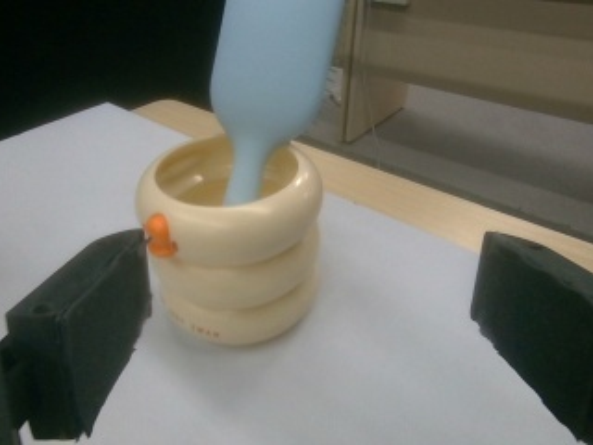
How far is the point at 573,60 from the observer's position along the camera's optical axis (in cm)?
126.2

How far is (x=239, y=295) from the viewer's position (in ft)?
0.692

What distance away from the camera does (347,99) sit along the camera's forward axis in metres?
1.791

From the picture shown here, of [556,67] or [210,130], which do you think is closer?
[210,130]

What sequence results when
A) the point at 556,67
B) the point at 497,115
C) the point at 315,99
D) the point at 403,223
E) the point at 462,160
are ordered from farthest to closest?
the point at 497,115 → the point at 462,160 → the point at 556,67 → the point at 403,223 → the point at 315,99

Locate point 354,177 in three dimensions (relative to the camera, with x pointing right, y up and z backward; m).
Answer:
(0.062, 0.049, -0.436)

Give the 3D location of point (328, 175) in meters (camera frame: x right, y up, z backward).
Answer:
(0.034, 0.051, -0.438)

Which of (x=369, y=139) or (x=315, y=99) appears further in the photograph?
(x=369, y=139)

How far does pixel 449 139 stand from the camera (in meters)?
1.944

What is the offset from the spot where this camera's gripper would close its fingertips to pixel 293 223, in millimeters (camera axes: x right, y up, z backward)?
(-4, 6, -88)

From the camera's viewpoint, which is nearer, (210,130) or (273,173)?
(273,173)

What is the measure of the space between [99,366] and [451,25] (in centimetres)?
161.6

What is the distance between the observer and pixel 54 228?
32.6 centimetres

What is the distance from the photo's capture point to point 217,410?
211 millimetres

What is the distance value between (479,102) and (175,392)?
244.0cm

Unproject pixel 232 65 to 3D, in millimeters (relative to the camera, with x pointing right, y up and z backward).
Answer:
(-35, 85, -216)

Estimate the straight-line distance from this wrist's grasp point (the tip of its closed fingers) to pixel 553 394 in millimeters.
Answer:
63

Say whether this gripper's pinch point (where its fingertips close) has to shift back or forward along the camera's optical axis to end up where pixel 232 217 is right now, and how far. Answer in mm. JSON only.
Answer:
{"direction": "forward", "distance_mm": 74}

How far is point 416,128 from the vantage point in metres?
2.036

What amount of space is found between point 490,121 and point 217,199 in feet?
7.146

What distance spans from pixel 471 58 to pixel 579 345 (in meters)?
1.581

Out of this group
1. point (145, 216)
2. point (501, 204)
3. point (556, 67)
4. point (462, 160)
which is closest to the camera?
point (145, 216)

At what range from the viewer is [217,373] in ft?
0.747

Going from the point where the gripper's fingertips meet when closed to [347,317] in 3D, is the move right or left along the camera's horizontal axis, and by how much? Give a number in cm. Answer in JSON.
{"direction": "right", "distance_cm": 3.0}

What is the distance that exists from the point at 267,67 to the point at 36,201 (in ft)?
0.898

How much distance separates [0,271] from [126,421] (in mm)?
168

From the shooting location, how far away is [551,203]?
1.555 metres
